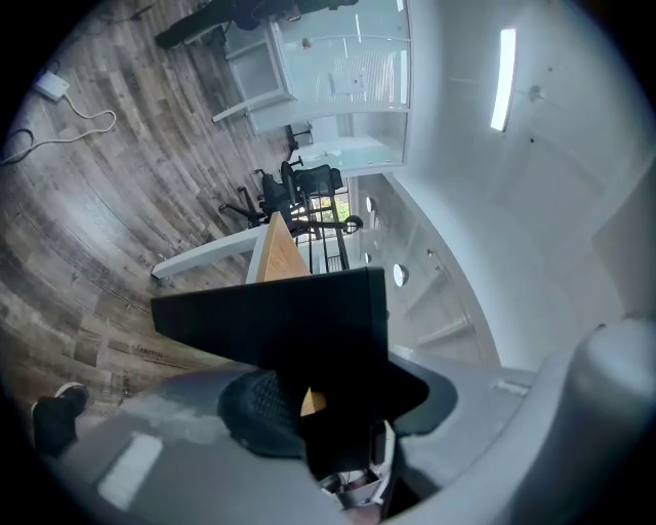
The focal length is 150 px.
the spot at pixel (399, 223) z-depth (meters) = 5.117
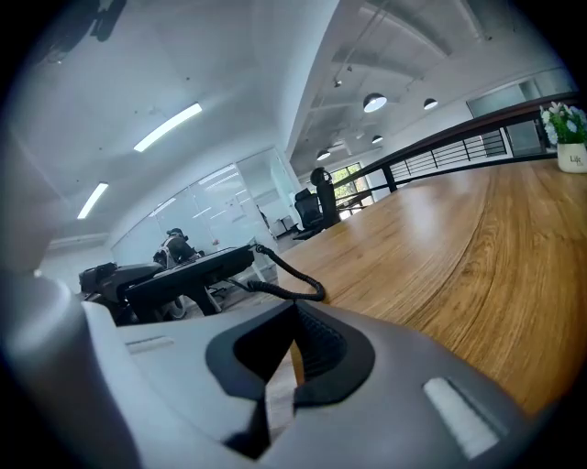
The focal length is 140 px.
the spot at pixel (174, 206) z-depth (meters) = 2.419
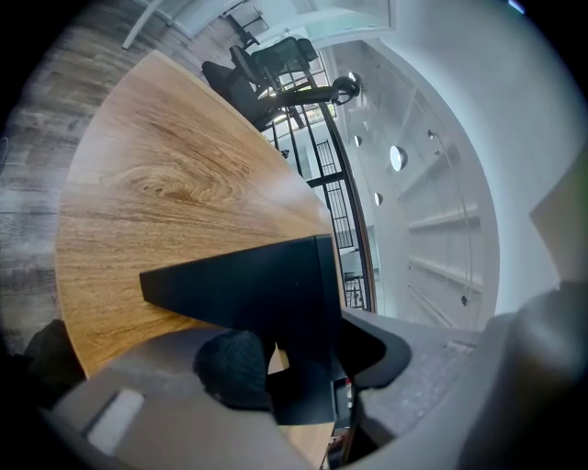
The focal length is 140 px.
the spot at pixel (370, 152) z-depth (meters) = 4.806
